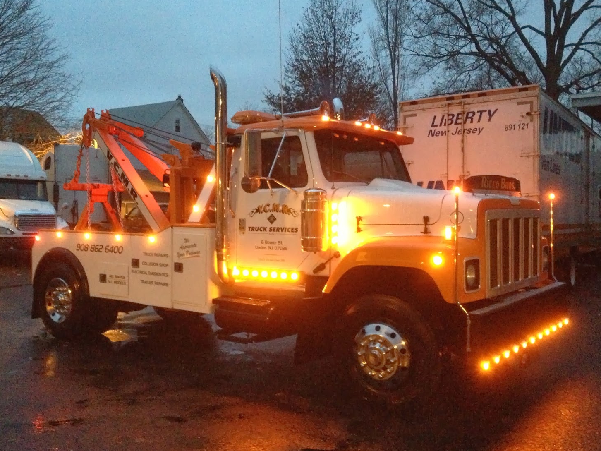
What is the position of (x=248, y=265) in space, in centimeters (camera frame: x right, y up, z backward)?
(-52, -40, -617)

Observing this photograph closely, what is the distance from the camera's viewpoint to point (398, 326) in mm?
5038

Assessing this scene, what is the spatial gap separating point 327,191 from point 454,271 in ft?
4.90

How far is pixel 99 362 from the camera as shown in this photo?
23.2ft

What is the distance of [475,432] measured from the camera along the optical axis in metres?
4.84

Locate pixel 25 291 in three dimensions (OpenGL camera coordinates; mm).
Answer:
(-5664, -1367, -12680)

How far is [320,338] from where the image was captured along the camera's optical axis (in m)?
5.63

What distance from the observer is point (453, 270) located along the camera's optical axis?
15.4ft

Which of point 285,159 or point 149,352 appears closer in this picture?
point 285,159

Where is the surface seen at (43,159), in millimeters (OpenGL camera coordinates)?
(-8963, 2317, -21563)

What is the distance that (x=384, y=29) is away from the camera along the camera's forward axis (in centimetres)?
2421

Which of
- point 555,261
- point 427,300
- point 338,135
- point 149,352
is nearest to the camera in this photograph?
point 427,300

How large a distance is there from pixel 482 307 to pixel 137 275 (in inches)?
154

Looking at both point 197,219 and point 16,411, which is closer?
point 16,411

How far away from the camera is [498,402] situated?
5.59 meters

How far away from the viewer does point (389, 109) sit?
24800mm

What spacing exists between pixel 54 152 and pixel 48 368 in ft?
52.3

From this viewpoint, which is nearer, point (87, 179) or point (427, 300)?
point (427, 300)

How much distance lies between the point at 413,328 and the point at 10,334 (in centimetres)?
605

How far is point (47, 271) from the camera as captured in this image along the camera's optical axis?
828cm

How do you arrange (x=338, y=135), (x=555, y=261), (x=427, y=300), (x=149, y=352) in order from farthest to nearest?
(x=555, y=261)
(x=149, y=352)
(x=338, y=135)
(x=427, y=300)

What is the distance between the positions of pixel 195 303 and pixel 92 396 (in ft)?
4.39

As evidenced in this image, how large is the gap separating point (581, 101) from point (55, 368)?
45.1ft
